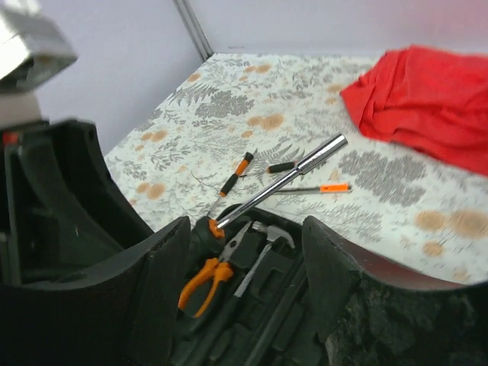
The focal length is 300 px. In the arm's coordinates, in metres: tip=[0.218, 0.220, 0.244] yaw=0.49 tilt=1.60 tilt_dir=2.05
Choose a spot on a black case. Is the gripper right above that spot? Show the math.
Black case: pixel (271, 332)
Where the gripper would land: (321, 344)
Error right in the picture: about -0.047 m
Error up in the picture: about 0.009 m
Picture right, in the arm's axes = (cos(yaw), sin(yaw)) = (cos(0.49), sin(0.49)) = (0.882, 0.471)
Picture up, in the arm's axes = (-sin(yaw), cos(yaw)) = (-0.471, 0.882)
Move = error right * picture right + error up * picture up = -0.047 * (0.882, 0.471) + 0.009 * (-0.471, 0.882) = (-0.046, -0.014) m
Goal = tip + move = (0.218, 0.220) + (-0.046, -0.014) = (0.172, 0.206) m
Distance to move = sqrt((-0.046)^2 + (-0.014)^2) = 0.048 m
Lined up (within 0.02 m)? 0.048 >= 0.02, so no
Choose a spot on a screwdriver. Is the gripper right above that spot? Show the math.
Screwdriver: pixel (231, 182)
Where the gripper would land: (321, 344)
Error right in the picture: about -0.109 m
Error up in the picture: about 0.257 m
Picture right, in the arm's axes = (cos(yaw), sin(yaw)) = (cos(0.49), sin(0.49)) = (0.882, 0.471)
Picture up, in the arm's axes = (-sin(yaw), cos(yaw)) = (-0.471, 0.882)
Move = error right * picture right + error up * picture up = -0.109 * (0.882, 0.471) + 0.257 * (-0.471, 0.882) = (-0.217, 0.175) m
Goal = tip + move = (0.218, 0.220) + (-0.217, 0.175) = (0.001, 0.395) m
Distance to move = sqrt((-0.217)^2 + 0.175^2) = 0.279 m
Lined up (within 0.02 m)? 0.279 >= 0.02, so no
